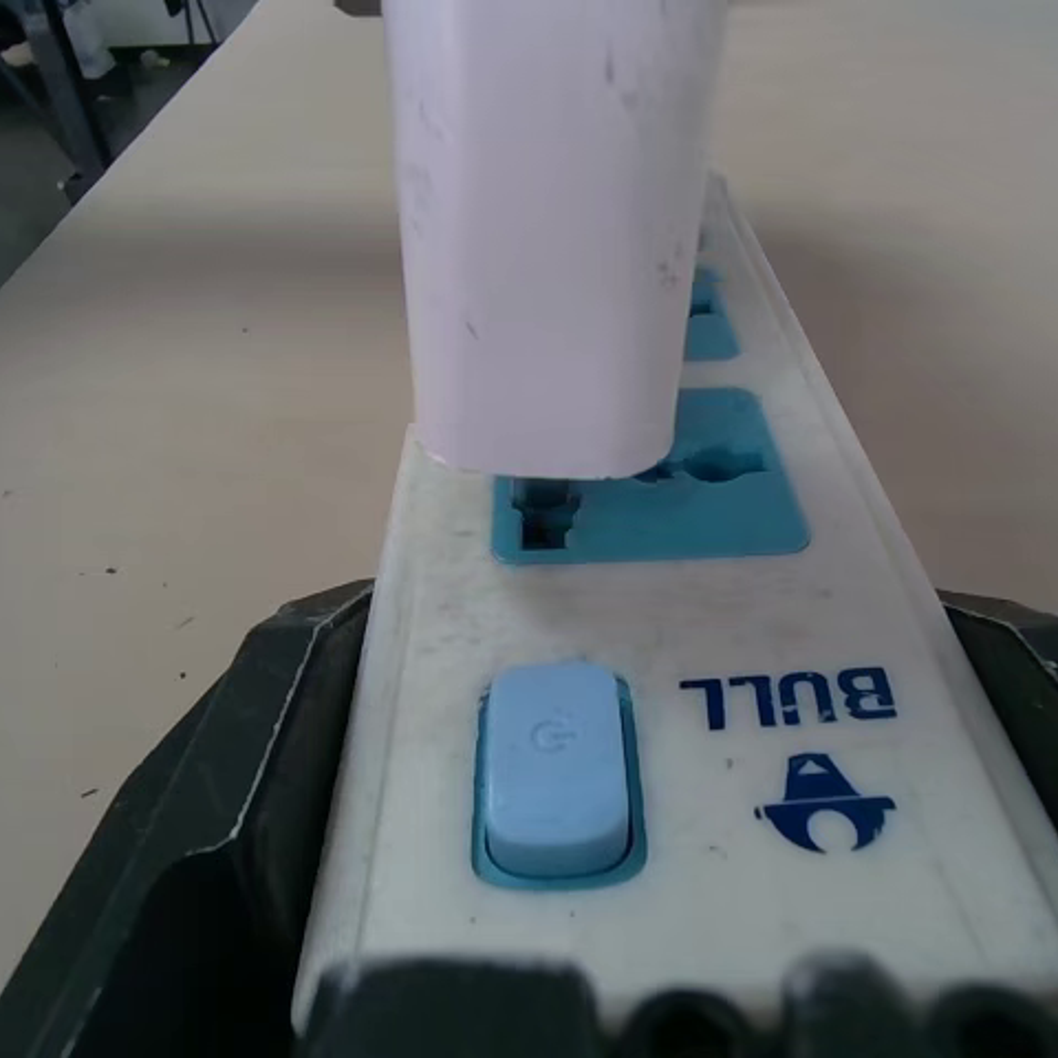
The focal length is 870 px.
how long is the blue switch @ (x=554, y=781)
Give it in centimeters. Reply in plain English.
The real-world length of the blue switch @ (x=554, y=781) comes to approximately 1.7 cm.

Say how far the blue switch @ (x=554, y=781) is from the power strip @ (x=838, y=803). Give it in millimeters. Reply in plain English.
Going straight from the blue switch @ (x=554, y=781) to the power strip @ (x=838, y=803) covers 22 mm.

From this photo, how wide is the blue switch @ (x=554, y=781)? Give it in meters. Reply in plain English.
For the blue switch @ (x=554, y=781), the width is 0.011 m.

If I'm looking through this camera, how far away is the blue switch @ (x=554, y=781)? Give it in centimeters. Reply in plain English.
The blue switch @ (x=554, y=781) has a depth from the camera of 6.6 cm.

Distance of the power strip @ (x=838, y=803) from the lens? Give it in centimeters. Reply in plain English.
The power strip @ (x=838, y=803) appears at a camera distance of 6.7 cm.

